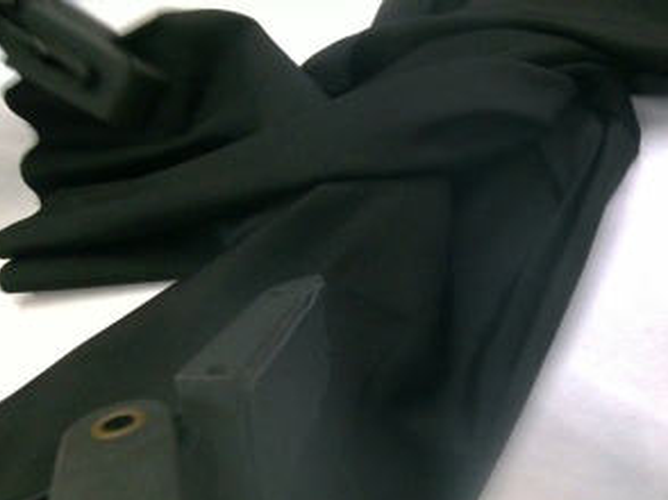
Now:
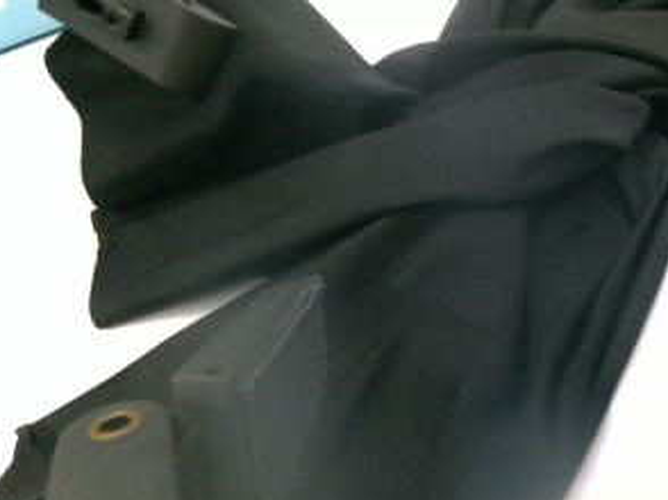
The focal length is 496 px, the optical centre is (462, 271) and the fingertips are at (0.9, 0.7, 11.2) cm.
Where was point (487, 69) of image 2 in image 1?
[409, 53]
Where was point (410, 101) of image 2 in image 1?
[334, 95]
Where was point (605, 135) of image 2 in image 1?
[524, 106]
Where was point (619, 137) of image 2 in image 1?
[539, 109]
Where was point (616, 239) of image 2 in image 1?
[540, 219]
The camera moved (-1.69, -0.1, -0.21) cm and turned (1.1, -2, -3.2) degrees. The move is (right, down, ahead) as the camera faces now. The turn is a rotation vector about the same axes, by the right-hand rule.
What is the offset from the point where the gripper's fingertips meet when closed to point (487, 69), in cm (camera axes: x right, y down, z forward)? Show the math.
Match in image 1: (409, 53)
Lens distortion: small
With the camera's turn undone = (409, 53) rotated by (-1.1, 2, 3.2) degrees = (439, 63)
Shift in x = 439 - 487 = -48 px
Pixels from centre = 439 - 462 = -23 px
Depth = (focal length · move right - pixels from centre · move ahead) / shift = (496 · (-1.69) - (-23) · (-0.21)) / (-48) = (-838.24 - 4.83) / (-48) = -843.07 / (-48) = 17.6 cm
Right of the camera = (x - centre x) · depth / focal length = (487 - 462) · 17.6 / 496 = 0.9 cm
Down from the camera = (y - centre y) · depth / focal length = (69 - 271) · 17.6 / 496 = -7.2 cm
From the fingertips = (right, down, depth) - fingertips = (0.9, -7.2, 17.6) - (0.9, 0.7, 11.2) = (0.0, -7.9, 6.4) cm
Would the fingertips close on that exact spot? no
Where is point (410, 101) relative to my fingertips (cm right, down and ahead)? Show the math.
Match in image 1: (334, 95)
Lens distortion: small
With the camera's turn undone = (334, 95) rotated by (-1.1, 2, 3.2) degrees = (363, 101)
Shift in x = 363 - 410 = -47 px
Pixels from centre = 363 - 462 = -99 px
Depth = (focal length · move right - pixels from centre · move ahead) / shift = (496 · (-1.69) - (-99) · (-0.21)) / (-47) = (-838.24 - 20.79) / (-47) = -859.03 / (-47) = 18.3 cm
Right of the camera = (x - centre x) · depth / focal length = (410 - 462) · 18.3 / 496 = -1.9 cm
Down from the camera = (y - centre y) · depth / focal length = (101 - 271) · 18.3 / 496 = -6.3 cm
From the fingertips = (right, down, depth) - fingertips = (-1.9, -6.3, 18.3) - (0.9, 0.7, 11.2) = (-2.8, -7.0, 7.1) cm
Would the fingertips close on that exact spot? no
